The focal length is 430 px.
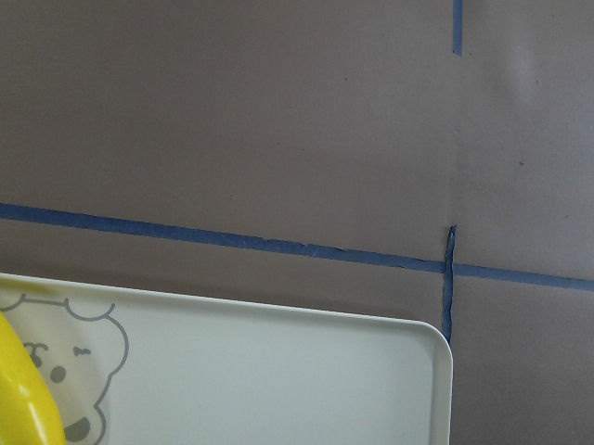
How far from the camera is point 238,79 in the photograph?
345 millimetres

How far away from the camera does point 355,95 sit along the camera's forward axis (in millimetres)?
376

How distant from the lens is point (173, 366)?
30.0 cm

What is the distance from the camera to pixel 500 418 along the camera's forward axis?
14.79 inches

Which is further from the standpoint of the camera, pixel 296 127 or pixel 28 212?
pixel 296 127

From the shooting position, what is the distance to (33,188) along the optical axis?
0.291 m

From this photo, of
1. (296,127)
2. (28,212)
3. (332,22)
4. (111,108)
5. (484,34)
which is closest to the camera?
(28,212)

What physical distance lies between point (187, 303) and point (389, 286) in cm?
16.4

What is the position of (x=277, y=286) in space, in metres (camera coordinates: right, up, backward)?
(-0.016, -0.047, -0.332)

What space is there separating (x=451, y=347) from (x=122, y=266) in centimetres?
27.4

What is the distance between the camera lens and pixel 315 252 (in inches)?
13.59

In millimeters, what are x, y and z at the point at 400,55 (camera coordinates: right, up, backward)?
(94, 156, -395)

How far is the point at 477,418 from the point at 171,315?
271 millimetres

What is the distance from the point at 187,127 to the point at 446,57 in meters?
0.255

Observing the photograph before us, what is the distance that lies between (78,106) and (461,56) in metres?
0.342

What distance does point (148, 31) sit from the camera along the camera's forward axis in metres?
0.329

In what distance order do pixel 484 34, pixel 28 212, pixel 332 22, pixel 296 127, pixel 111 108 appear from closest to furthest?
pixel 28 212, pixel 111 108, pixel 296 127, pixel 332 22, pixel 484 34

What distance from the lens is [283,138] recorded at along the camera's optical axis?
13.78 inches

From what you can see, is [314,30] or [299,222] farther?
[314,30]

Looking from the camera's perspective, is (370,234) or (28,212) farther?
(370,234)

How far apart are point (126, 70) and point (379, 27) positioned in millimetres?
223

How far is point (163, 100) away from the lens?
325mm

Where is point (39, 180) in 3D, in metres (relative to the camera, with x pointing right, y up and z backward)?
(-0.175, 0.030, -0.293)
